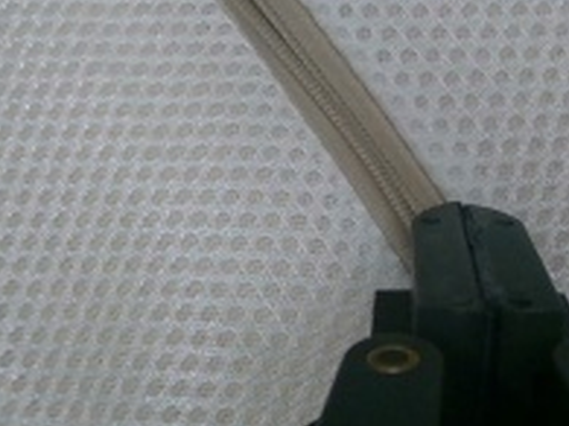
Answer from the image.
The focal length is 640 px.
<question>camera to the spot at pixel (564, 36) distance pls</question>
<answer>Somewhere near 3.9 inches.</answer>
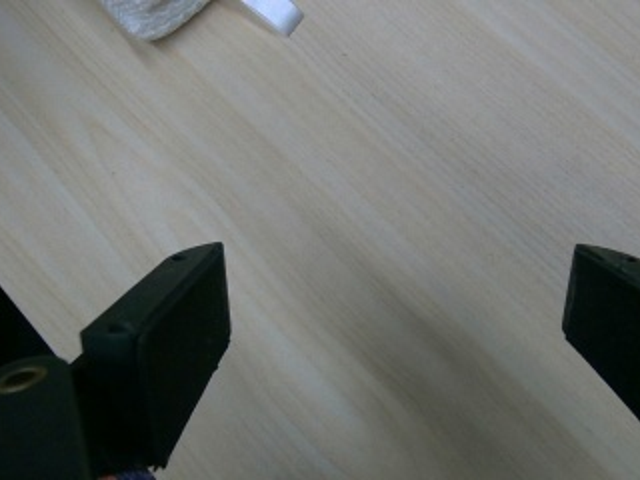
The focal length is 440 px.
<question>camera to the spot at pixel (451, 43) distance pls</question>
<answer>Somewhere near 5.9 inches.</answer>
